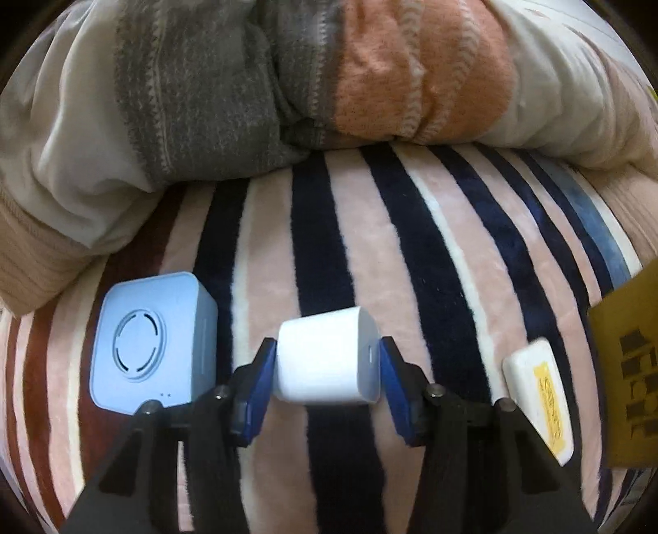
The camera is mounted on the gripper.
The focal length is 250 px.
What depth would a depth sensor at the camera report for pixel 393,281?
1. 25.1 in
2. 11.8 in
3. 53.2 in
4. 5.6 in
4
Is pixel 304,284 more distant from the camera than 3 in?
1. Yes
2. No
1
What's the camera depth reading for pixel 205,120?
1. 4.5 in
2. 8.6 in
1
How far off is pixel 255,149 from whoever took this picture?
1. 12.1 in
2. 6.3 in
2
Given pixel 501,206 and pixel 180,286, return the one closer to the camera.
1. pixel 180,286
2. pixel 501,206
1
What is the depth value of pixel 377,456?
1. 7.7 in
2. 15.6 in
3. 3.8 in
3
how far between pixel 304,284 and pixel 255,149
1. 2.7 in
2. 6.4 in
3. 9.9 in
4. 4.2 in
4
What distance is there between pixel 180,286 and pixel 393,281?
1. 0.7 in
2. 2.4 in
3. 1.3 in
4. 4.6 in
4
